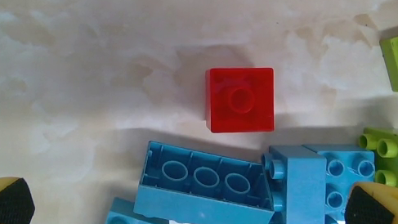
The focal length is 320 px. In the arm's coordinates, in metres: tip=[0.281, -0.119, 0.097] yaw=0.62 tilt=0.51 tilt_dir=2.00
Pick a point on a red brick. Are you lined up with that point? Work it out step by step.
Red brick: pixel (239, 99)
Going straight down, the gripper lands at: (171, 149)
Error right in the image ≈ 0.033 m
Error up in the image ≈ 0.027 m
Image right, in the arm's axes = (cos(yaw), sin(yaw)) = (cos(0.62), sin(0.62)) = (0.814, 0.581)
Image up, in the arm's axes = (-sin(yaw), cos(yaw)) = (-0.581, 0.814)
Move = error right · image right + error up · image up = 0.033 · (0.814, 0.581) + 0.027 · (-0.581, 0.814) = (0.011, 0.041) m
Target = tip + move = (0.281, -0.119) + (0.011, 0.041) = (0.292, -0.078) m
Distance to move = √(0.011² + 0.041²) = 0.042 m
Lined up (within 0.02 m)? 0.042 ≥ 0.02, so no
